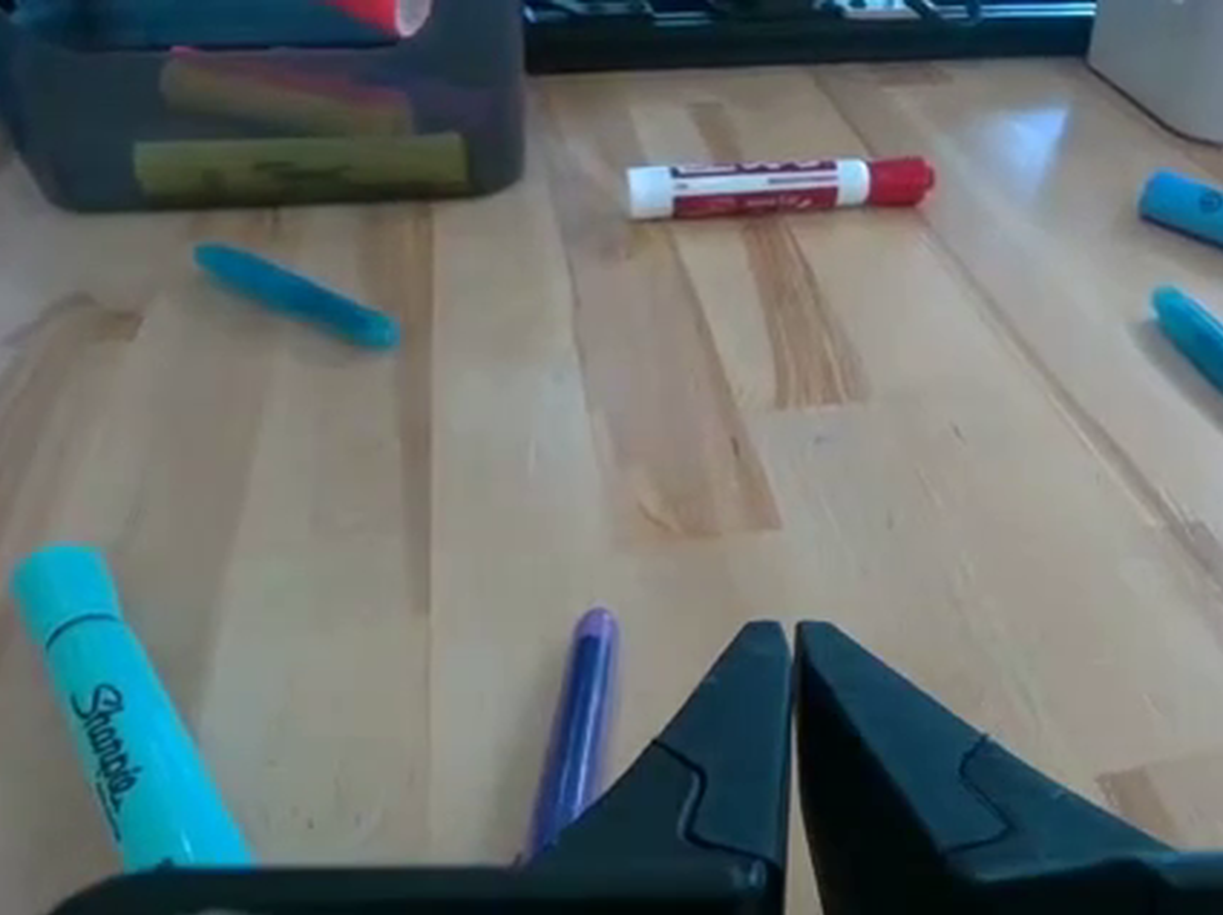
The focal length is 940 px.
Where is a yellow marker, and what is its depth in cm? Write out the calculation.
Location: (283, 171)
Opposite edges: (136, 175), (467, 165)
Span in pixels = sqrt((467 - 136)**2 + (175 - 165)**2) = 331 px
Actual span ~ 11.6 cm
Depth = focal length * actual span / span in pixels = 940 * 11.6 / 331 = 32.9 cm
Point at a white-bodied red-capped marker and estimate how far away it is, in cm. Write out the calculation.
Location: (686, 191)
Opposite edges: (628, 193), (933, 181)
Span in pixels = sqrt((933 - 628)**2 + (193 - 181)**2) = 305 px
Actual span ~ 11.9 cm
Depth = focal length * actual span / span in pixels = 940 * 11.9 / 305 = 36.7 cm
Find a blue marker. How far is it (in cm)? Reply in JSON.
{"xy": [151, 781], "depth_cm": 16.4}
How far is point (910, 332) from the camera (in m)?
0.307
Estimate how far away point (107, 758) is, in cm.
16.7
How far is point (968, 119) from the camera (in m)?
0.443
